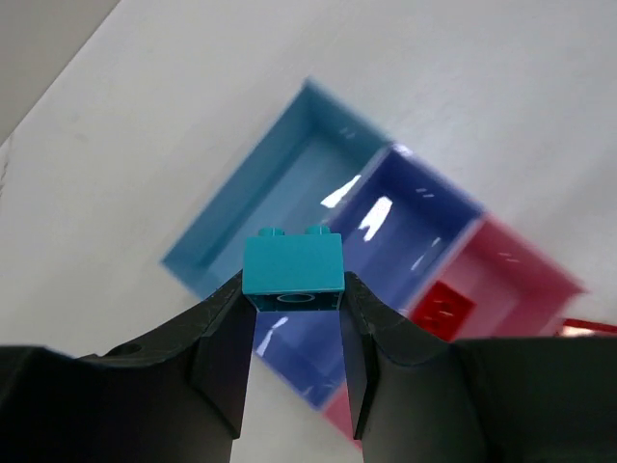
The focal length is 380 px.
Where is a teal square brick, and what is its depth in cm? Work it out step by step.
Position in the image: (292, 272)
Endpoints: (243, 270), (343, 267)
Span in pixels = √((343 − 243)² + (270 − 267)²) = 100 px
Real span ≈ 3.1 cm
Depth = focal length × real span / span in pixels = 380 × 3.1 / 100 = 11.8 cm
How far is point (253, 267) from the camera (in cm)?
11.8
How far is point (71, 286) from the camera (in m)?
0.34
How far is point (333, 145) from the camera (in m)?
0.32
